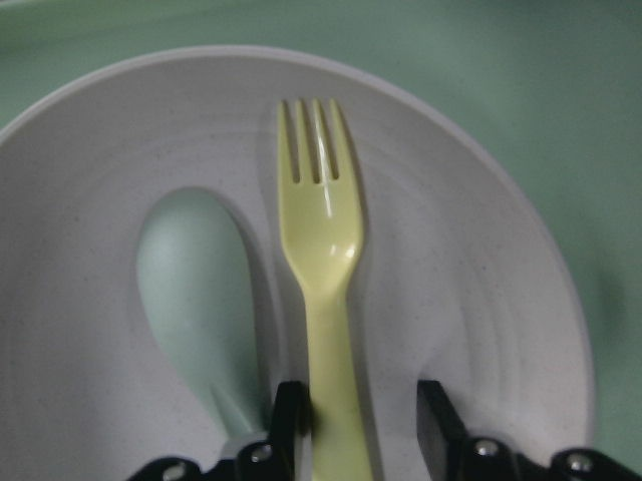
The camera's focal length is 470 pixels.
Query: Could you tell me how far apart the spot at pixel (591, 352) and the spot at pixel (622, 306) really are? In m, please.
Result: approximately 0.02 m
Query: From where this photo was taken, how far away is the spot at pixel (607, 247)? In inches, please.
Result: approximately 6 in
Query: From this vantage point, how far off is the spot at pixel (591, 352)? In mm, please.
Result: approximately 150 mm
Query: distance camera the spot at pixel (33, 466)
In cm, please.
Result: approximately 15 cm
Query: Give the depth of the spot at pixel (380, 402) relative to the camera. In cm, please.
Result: approximately 15 cm
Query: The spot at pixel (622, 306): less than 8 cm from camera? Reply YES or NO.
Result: NO
